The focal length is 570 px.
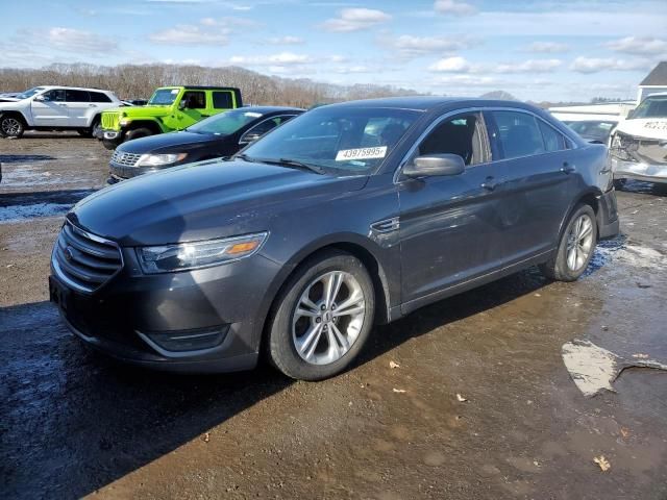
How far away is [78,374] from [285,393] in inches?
49.1

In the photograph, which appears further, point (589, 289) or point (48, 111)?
point (48, 111)

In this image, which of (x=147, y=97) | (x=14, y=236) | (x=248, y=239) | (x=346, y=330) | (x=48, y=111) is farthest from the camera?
(x=147, y=97)

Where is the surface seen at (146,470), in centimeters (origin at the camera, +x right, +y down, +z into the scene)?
(-85, 100, 260)

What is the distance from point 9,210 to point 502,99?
23.1 ft

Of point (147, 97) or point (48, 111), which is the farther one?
point (147, 97)

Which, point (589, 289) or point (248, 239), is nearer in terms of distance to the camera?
point (248, 239)

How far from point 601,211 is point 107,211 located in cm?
451

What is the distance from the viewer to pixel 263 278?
9.80ft

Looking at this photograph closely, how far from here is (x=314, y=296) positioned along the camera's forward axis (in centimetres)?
338

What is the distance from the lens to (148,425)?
2.93m

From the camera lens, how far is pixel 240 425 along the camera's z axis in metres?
2.97

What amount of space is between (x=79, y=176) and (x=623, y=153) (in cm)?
1077

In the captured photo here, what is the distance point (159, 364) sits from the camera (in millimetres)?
2934

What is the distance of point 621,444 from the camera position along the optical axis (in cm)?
291

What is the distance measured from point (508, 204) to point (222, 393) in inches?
99.4

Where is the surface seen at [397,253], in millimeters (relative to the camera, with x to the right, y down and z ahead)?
(402, 23, 3594)

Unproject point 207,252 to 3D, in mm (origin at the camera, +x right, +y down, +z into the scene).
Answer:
(-640, 13, 2916)

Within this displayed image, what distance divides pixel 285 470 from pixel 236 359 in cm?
66

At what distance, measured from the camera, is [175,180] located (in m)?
3.66

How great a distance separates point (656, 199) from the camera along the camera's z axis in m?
10.4

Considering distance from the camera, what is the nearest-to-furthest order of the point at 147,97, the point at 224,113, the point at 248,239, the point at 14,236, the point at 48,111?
the point at 248,239
the point at 14,236
the point at 224,113
the point at 48,111
the point at 147,97

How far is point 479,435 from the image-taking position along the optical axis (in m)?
2.96
